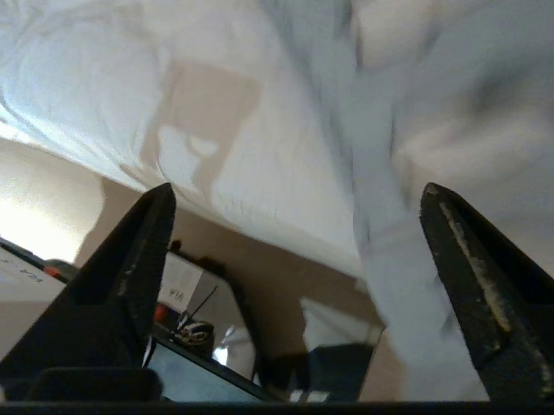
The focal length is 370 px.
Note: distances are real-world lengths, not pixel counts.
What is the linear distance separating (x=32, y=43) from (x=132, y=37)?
0.552 feet

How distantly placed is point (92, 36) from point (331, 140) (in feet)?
1.279

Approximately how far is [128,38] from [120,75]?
59 mm

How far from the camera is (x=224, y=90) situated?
1.566ft

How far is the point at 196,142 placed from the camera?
47.8 centimetres

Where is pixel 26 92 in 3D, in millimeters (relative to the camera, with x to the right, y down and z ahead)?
(-373, -171, 537)

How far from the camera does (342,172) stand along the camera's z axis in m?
0.426

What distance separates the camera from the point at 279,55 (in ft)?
1.547

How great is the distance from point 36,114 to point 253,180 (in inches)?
13.53

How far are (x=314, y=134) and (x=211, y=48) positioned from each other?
190 millimetres

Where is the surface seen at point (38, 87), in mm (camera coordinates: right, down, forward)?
(-352, -176, 533)

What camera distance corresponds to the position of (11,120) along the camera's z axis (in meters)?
0.555

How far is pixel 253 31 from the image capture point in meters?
0.486

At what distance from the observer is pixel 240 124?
0.464 m

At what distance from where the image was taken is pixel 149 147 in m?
0.497

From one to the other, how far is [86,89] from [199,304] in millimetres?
478

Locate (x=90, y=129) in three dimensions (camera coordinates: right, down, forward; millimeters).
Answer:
(-261, -108, 507)

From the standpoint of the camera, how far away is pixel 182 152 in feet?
1.596
